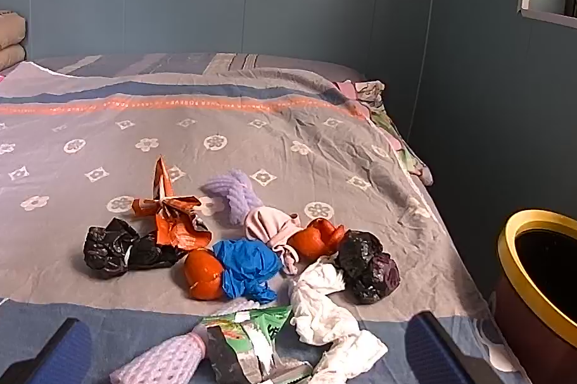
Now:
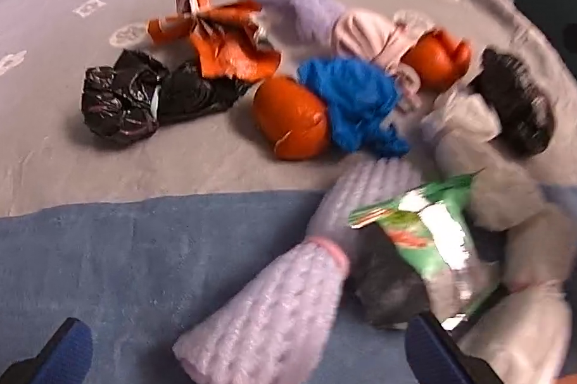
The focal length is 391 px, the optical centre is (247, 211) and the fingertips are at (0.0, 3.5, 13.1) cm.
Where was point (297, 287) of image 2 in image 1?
[174, 352]
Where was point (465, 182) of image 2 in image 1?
[280, 311]
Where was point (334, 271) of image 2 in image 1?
[195, 349]
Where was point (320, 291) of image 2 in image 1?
[186, 357]
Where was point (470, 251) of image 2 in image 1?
[274, 348]
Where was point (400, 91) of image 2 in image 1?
[284, 261]
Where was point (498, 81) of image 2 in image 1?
[346, 253]
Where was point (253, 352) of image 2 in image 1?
[149, 379]
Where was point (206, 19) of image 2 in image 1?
[168, 205]
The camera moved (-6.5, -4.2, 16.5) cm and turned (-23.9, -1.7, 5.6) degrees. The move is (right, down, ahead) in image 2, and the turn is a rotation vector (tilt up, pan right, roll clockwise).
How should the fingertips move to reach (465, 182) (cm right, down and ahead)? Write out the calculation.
Match in image 1: (280, 311)
Lens distortion: too large to triangulate
Depth by eye: about 16.3 cm
Right of the camera: about 10.2 cm
Down from the camera: about -1.4 cm
Offset = (right, down, depth) - fingertips = (10.2, -1.4, 16.3) - (0.0, 3.5, 13.1) = (10.2, -4.9, 3.2) cm
If I closed now, would that point be between the fingertips? no
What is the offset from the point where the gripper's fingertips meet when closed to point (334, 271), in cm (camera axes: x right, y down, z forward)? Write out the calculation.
Match in image 1: (195, 349)
Lens distortion: small
Corrected for the turn = (195, 349) rotated by (23.9, 1.7, -5.6) degrees = (215, 184)
Shift in x = 215 - 334 = -119 px
Pixels from centre = 215 - 247 = -32 px
Depth = (focal length * move right - pixels from centre * move ahead) / shift = (391 * (-6.5) - (-32) * 16.5) / (-119) = (-2541.5 - (-528)) / (-119) = -2013.5 / (-119) = 16.9 cm
Right of the camera = (x - centre x) * depth / focal length = (334 - 247) * 16.9 / 391 = 3.8 cm
Down from the camera = (y - centre y) * depth / focal length = (271 - 211) * 16.9 / 391 = 2.6 cm
Offset = (right, down, depth) - fingertips = (3.8, 2.6, 16.9) - (0.0, 3.5, 13.1) = (3.8, -0.9, 3.8) cm
If I closed now, would that point be between the fingertips? no
